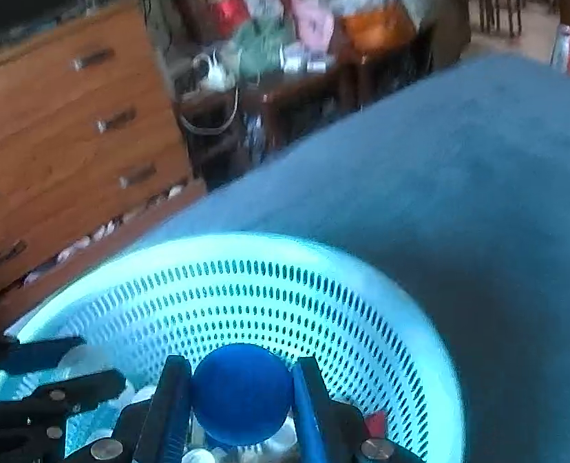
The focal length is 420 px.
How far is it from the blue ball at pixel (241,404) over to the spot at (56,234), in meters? roughly 1.133 meters
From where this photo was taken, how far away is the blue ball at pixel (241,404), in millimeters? The camera is 112 millimeters from the blue ball at pixel (241,404).
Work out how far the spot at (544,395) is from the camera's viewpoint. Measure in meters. The camera is 0.320 meters from the spot at (544,395).
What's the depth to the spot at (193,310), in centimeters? It's 39.7 centimeters away.
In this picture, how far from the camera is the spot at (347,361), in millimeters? Maybe 346 millimeters.
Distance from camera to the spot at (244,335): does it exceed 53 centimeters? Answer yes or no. no
